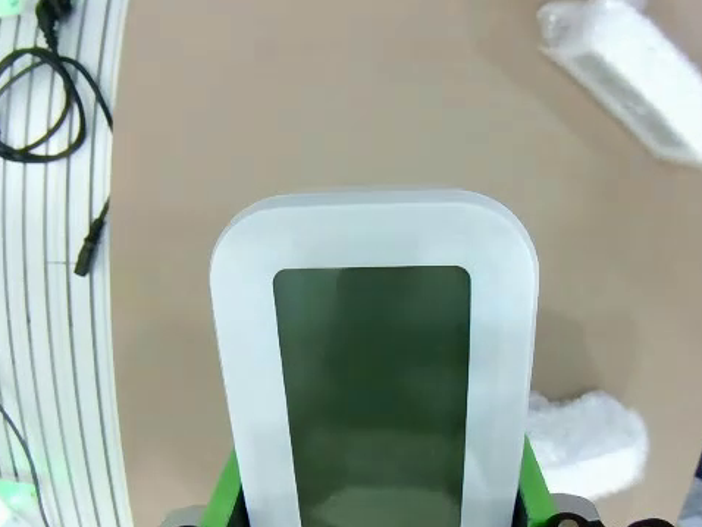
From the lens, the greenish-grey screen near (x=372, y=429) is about 10.6 centimeters away.
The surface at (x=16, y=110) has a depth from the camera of 51.0 centimeters.
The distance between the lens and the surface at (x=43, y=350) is 55.8 centimeters.
